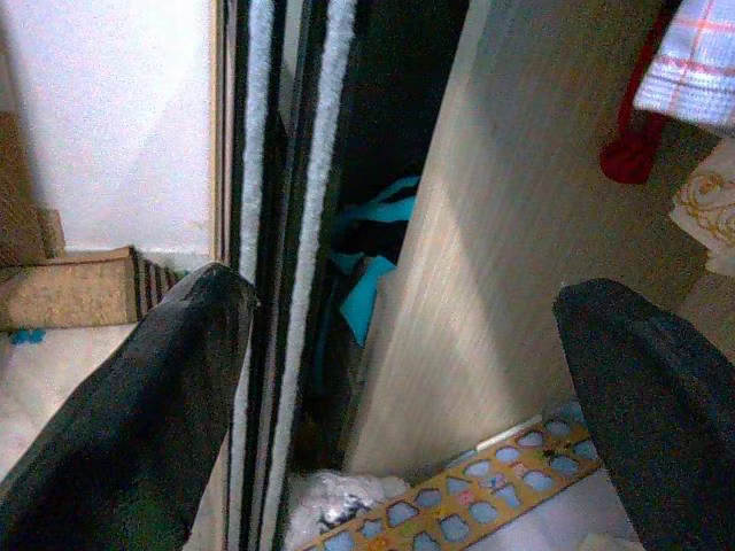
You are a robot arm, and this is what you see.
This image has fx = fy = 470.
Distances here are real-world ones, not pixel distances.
dist the point at (535, 107) to the point at (549, 420)	385mm
the point at (323, 20) depth (from camera)	219mm
Euclidean the point at (571, 437)–the point at (323, 20)	509mm
the point at (549, 420) z distance from camera	569mm
the point at (535, 107) vs the point at (678, 479) nearer	the point at (678, 479)
